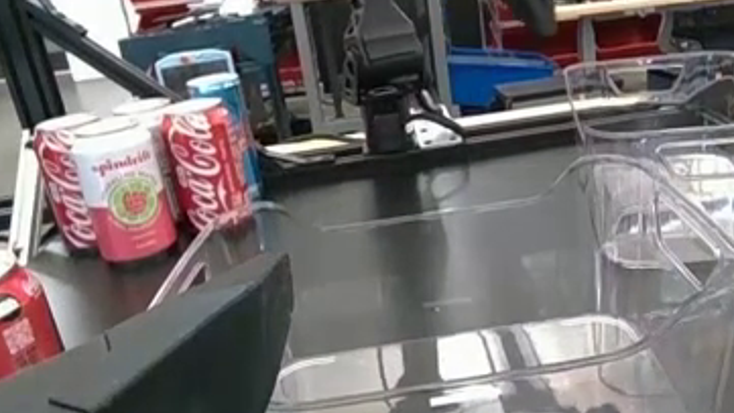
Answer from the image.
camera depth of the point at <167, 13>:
3.02 meters
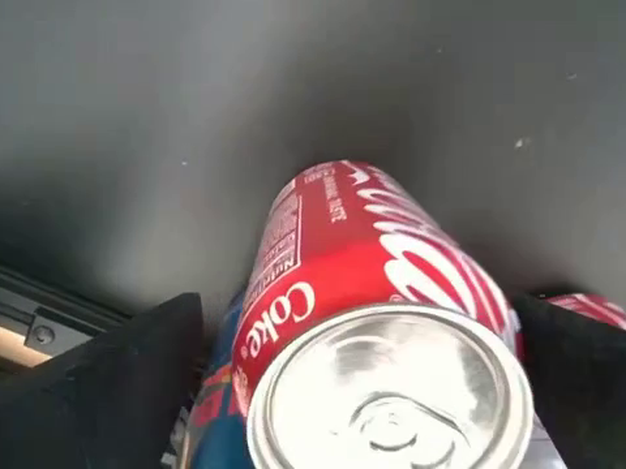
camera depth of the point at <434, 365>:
0.08 meters
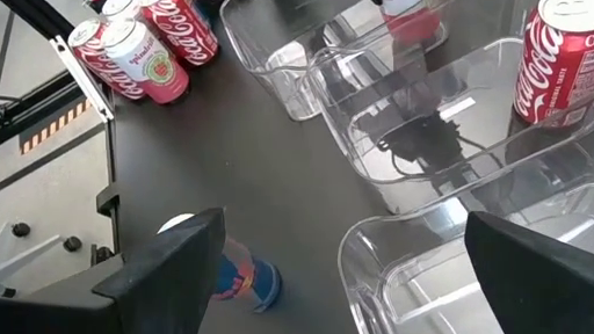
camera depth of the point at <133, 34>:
0.50 meters
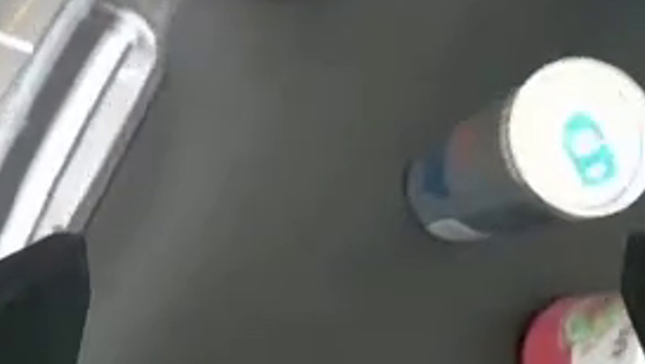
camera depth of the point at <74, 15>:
0.36 meters
